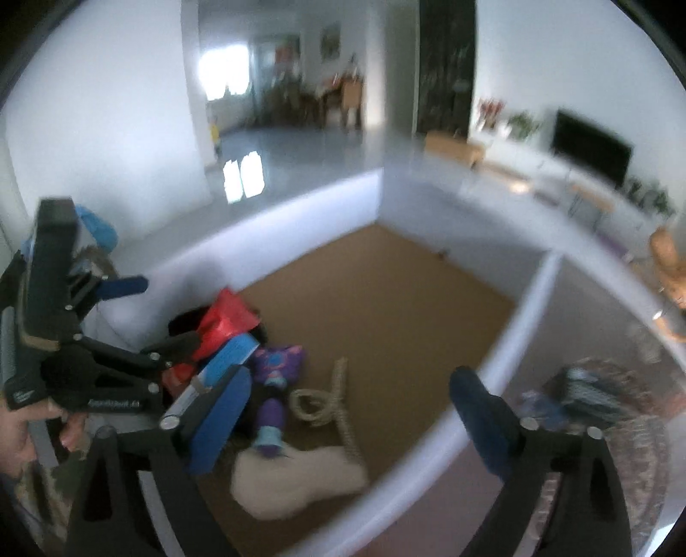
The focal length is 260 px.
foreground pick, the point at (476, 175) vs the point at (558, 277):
The point at (558, 277)
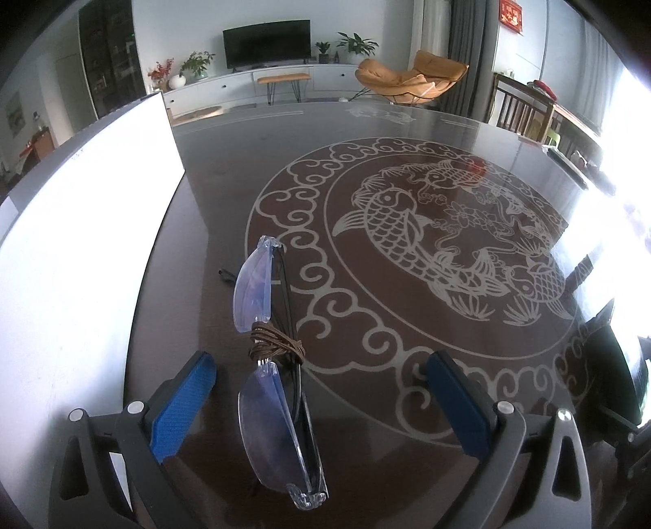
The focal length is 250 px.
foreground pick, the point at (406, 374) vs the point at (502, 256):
The point at (406, 374)
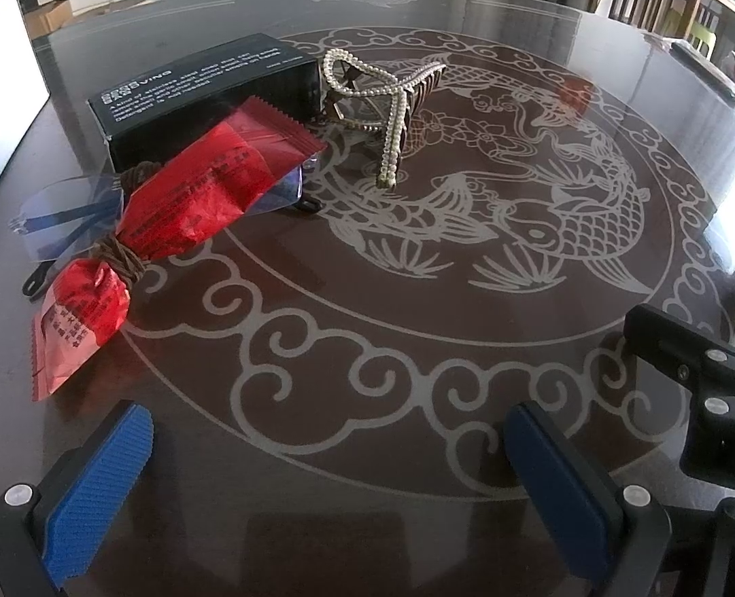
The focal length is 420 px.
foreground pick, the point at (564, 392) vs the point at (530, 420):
The point at (530, 420)
